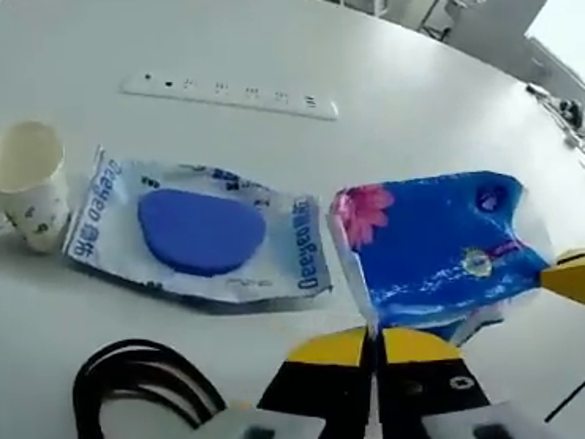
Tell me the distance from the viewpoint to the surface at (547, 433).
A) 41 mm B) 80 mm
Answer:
A) 41 mm
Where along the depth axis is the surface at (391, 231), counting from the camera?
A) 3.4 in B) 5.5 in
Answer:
B) 5.5 in
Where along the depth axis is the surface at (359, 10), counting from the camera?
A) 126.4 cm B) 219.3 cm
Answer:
B) 219.3 cm
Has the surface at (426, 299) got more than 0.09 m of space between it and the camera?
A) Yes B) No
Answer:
A) Yes
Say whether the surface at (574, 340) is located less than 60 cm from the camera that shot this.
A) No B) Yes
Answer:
B) Yes
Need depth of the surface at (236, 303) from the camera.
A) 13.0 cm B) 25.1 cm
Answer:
B) 25.1 cm
